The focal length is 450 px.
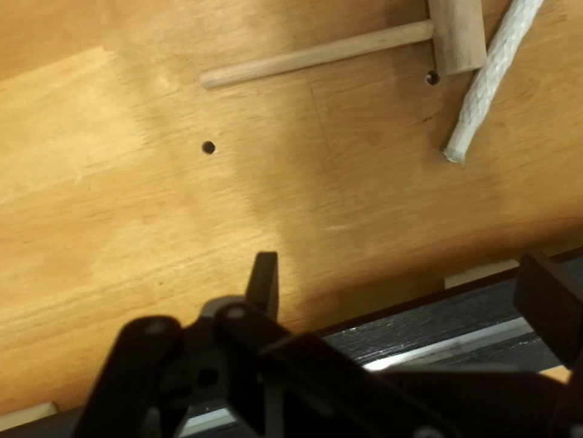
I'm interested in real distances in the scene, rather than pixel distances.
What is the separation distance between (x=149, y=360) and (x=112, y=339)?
289 mm

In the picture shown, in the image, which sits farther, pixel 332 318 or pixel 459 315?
pixel 332 318

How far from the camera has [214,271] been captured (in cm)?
33.8

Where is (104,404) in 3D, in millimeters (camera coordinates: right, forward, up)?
(-35, 85, -35)

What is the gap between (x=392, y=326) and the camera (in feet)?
0.911

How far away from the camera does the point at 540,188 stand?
304 millimetres

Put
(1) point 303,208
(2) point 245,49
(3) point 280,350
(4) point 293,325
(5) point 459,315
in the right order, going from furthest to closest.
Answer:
(4) point 293,325
(1) point 303,208
(2) point 245,49
(5) point 459,315
(3) point 280,350

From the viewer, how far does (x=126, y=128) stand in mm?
318

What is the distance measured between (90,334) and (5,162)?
0.141 meters

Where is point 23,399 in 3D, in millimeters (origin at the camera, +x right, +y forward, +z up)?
(-218, 376, -147)

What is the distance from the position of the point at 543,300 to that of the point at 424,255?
0.604 feet

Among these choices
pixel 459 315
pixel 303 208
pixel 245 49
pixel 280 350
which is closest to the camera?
pixel 280 350

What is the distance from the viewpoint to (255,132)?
12.27 inches

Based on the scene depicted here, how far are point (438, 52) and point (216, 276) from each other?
218mm

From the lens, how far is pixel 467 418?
0.264ft

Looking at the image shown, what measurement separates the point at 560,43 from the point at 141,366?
31.4 centimetres

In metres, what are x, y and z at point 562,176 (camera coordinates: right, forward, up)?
(0.189, 0.301, 0.030)

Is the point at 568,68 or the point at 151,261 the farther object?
the point at 151,261

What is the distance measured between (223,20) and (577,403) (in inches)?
11.43

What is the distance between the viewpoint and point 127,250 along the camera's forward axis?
34.0 cm

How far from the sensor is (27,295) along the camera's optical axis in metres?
0.354

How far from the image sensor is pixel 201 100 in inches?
12.18

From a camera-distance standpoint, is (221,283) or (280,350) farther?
(221,283)
